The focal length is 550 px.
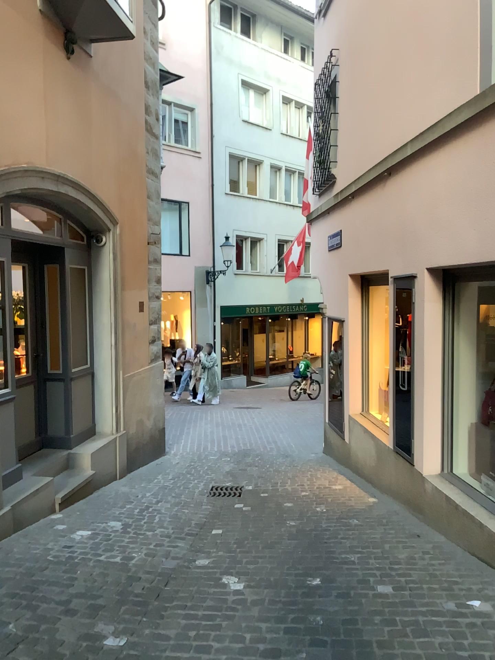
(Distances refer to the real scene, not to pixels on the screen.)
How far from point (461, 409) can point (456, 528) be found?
1.01m

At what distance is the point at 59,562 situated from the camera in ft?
12.0

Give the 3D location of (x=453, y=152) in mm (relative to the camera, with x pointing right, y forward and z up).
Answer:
(1506, 3975, 1240)

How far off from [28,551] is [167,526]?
1.11 metres

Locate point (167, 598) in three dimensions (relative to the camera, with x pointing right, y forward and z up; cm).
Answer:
(-46, 317, -160)

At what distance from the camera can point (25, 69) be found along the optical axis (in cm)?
441

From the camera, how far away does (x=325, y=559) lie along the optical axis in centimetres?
374

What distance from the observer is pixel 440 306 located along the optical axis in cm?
462

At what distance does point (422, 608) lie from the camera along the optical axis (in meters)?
2.96

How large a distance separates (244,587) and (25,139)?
368 cm

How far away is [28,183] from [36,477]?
99.0 inches

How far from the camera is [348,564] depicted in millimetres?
3635

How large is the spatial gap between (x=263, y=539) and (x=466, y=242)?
265cm

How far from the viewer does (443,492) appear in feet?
13.8

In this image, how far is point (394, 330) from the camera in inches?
196

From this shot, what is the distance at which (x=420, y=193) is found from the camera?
14.9 feet

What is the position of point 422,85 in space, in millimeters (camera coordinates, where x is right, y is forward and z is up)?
(1441, 4469, 1942)
